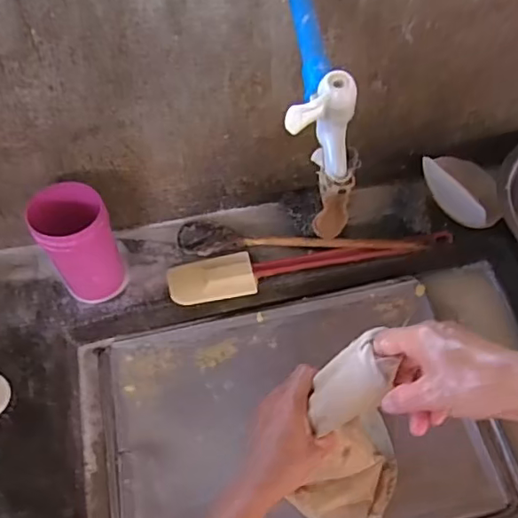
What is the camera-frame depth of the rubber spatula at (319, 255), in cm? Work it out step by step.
Opposite edges: (174, 304), (448, 232)
Actual size across the view ≈ 39.3 cm
Size in pixels = √((448 − 174)² + (304 − 232)²) = 283 px
Focal length ≈ 550 px
Distance from the camera = focal length × actual size ÷ size in pixels = 550 × 39.3 ÷ 283 = 76.4 cm
